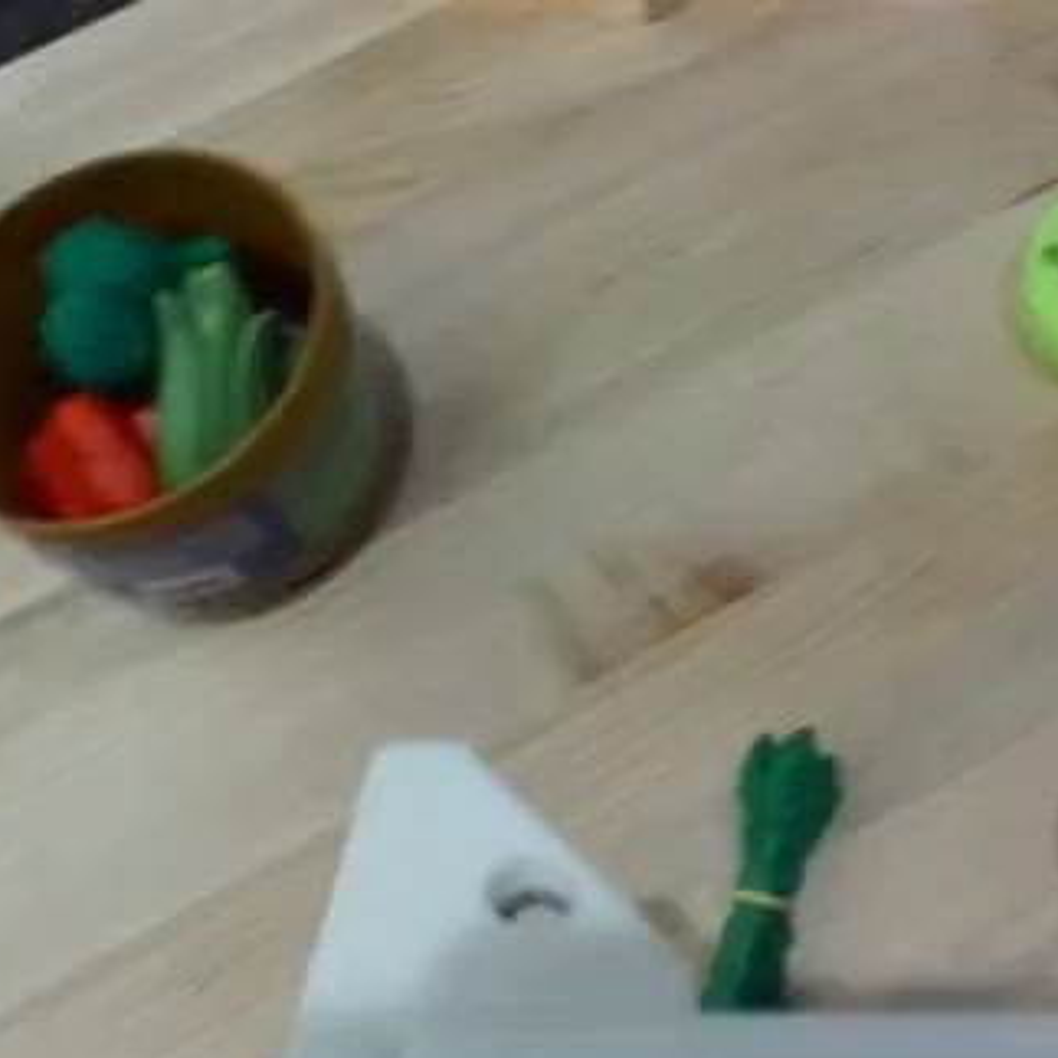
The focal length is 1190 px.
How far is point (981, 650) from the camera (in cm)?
40.8
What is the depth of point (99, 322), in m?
0.377
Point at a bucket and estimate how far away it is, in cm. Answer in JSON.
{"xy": [253, 529], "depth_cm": 38.1}
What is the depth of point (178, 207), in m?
0.408
